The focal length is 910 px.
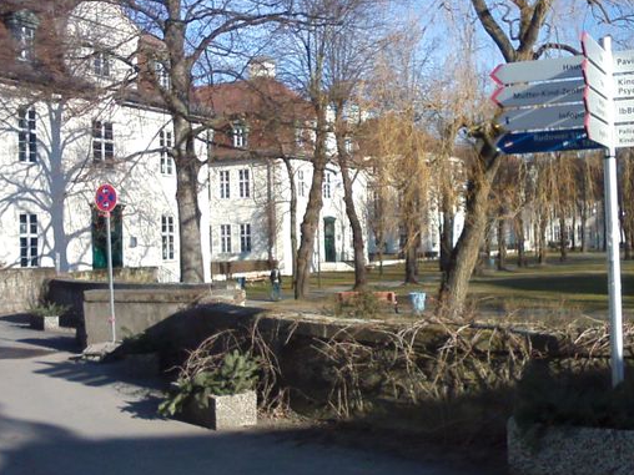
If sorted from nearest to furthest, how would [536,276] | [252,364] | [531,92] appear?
[531,92]
[252,364]
[536,276]

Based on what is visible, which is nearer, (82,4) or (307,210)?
(82,4)

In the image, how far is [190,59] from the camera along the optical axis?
2605cm

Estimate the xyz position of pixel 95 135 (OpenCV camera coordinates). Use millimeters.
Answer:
(-8812, -4074, 36286)

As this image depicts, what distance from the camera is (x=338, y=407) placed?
9239 mm

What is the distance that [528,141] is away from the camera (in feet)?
26.9

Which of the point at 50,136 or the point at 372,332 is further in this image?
the point at 50,136

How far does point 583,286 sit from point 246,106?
55.4 feet

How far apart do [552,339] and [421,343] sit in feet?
4.13

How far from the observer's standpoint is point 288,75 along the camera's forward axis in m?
29.4

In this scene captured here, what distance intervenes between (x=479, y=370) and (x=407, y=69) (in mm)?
5977

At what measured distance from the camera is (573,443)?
21.4 ft

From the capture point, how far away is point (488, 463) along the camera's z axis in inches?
296

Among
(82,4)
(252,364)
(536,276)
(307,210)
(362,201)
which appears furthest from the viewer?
(362,201)

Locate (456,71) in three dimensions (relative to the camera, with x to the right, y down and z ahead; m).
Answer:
(1.88, -2.24, 12.22)

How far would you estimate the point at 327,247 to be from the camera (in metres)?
64.5

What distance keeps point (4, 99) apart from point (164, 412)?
70.5ft

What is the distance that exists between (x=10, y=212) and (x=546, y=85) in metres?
28.3

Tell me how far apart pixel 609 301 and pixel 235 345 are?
185 inches

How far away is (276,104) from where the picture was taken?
26.5 m

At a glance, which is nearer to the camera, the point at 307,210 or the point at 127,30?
the point at 127,30

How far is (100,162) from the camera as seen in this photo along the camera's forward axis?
30150 mm

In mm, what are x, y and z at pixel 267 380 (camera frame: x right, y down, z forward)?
(-535, 1558, 9965)
